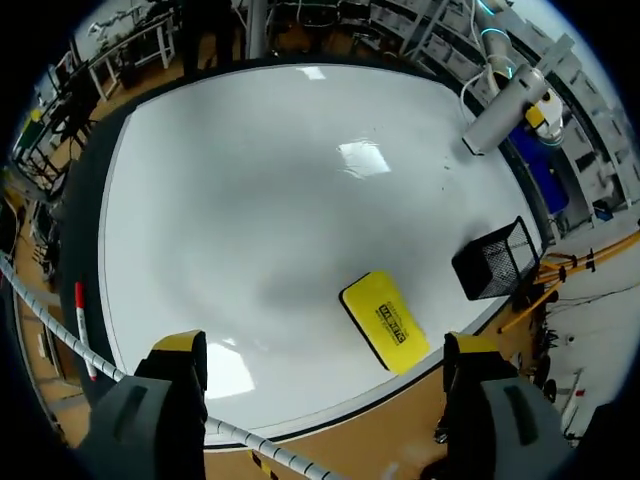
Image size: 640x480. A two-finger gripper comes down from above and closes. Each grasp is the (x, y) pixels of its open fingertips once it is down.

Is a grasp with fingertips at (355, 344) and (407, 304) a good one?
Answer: Yes

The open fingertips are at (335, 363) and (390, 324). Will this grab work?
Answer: No

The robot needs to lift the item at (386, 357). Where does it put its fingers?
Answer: [[351, 351], [415, 305]]

